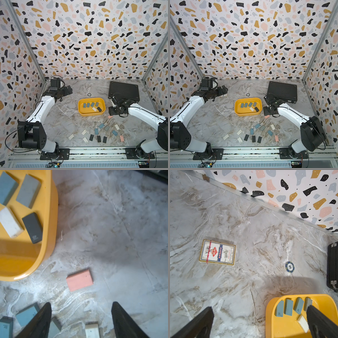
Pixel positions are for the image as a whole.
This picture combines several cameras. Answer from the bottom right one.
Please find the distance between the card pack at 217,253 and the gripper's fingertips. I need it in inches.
Around 8.3 in, I'd say.
